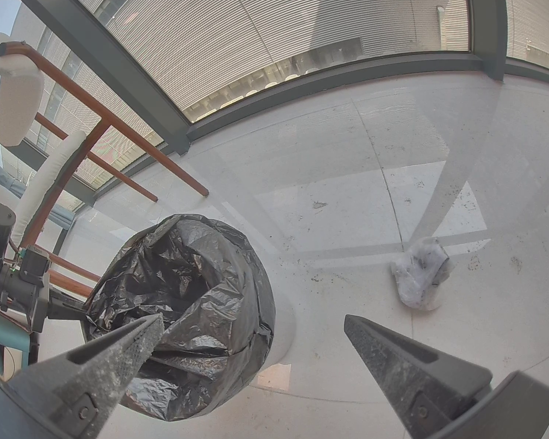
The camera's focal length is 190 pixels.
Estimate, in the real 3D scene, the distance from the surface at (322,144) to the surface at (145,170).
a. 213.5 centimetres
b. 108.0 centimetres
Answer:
b
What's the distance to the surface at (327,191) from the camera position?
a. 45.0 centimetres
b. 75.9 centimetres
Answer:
a
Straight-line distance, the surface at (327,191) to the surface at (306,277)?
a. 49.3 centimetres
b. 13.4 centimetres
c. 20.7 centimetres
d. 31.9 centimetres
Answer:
c
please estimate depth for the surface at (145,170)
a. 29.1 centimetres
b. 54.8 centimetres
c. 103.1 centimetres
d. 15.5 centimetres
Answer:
c
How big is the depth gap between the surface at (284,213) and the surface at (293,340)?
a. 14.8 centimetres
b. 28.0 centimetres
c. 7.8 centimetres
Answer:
a
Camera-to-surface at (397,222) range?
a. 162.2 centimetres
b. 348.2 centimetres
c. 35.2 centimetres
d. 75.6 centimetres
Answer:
c
